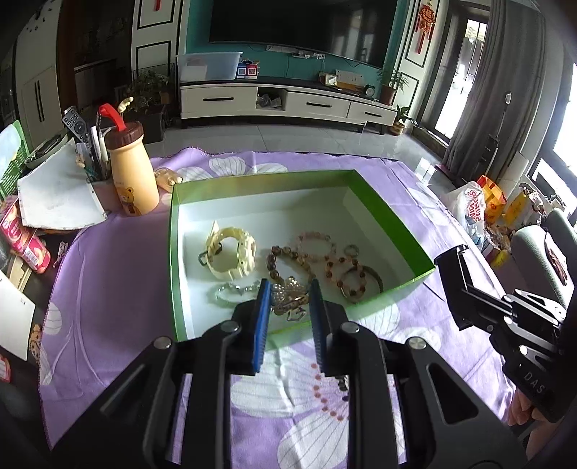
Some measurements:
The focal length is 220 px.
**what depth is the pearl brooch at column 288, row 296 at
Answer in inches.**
I'd estimate 4.8in.

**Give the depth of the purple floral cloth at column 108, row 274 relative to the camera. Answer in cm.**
Estimated at 21.8cm.

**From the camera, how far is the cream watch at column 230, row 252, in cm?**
Roughly 28.0cm from the viewpoint.

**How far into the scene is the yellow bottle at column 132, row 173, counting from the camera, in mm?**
252mm.

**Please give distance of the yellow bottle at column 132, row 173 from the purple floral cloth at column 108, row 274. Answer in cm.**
It comes to 14.4cm.

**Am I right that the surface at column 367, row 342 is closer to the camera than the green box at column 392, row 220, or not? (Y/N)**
Y

